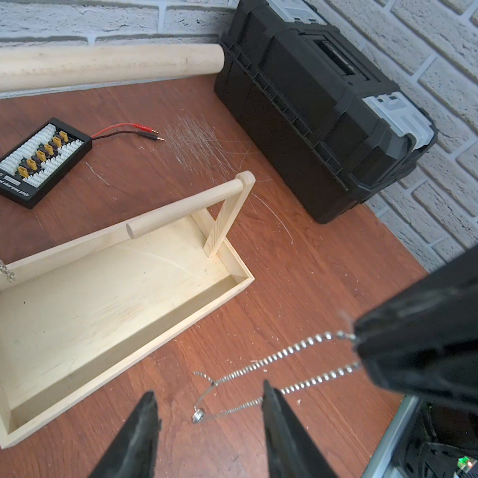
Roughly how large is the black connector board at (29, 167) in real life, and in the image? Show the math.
Real span: about 14.1 cm
Opposite edges: (2, 195), (70, 126)
Span in pixels = sqrt((70 - 2)^2 + (195 - 126)^2) = 97 px
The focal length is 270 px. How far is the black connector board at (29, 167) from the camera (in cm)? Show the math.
Depth = focal length * real span / span in pixels = 270 * 14.1 / 97 = 39.2 cm
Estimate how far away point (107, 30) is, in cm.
48.6
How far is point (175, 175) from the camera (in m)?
0.465
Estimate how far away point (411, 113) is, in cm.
43.8
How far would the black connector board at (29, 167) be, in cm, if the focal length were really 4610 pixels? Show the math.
Depth = focal length * real span / span in pixels = 4610 * 14.1 / 97 = 670.1 cm
